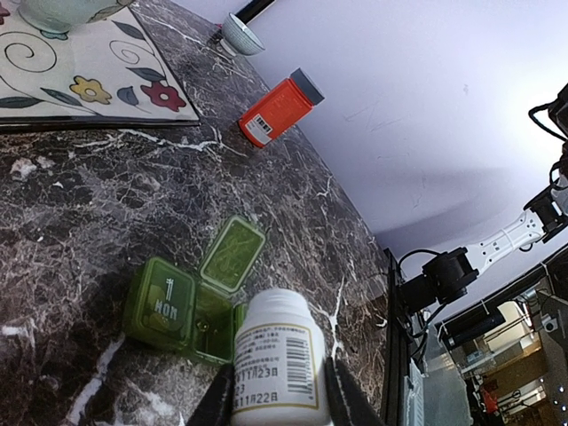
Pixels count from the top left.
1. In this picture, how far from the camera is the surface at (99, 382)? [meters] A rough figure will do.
It's 0.10 meters away.
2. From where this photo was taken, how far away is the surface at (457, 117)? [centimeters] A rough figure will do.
Depth: 61 centimeters.
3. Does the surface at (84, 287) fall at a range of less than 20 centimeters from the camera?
yes
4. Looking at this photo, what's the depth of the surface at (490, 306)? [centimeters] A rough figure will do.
Around 66 centimeters.
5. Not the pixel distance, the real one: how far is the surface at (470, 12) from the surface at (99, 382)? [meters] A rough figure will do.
They're about 0.90 meters apart.
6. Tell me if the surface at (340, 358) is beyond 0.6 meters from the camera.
no
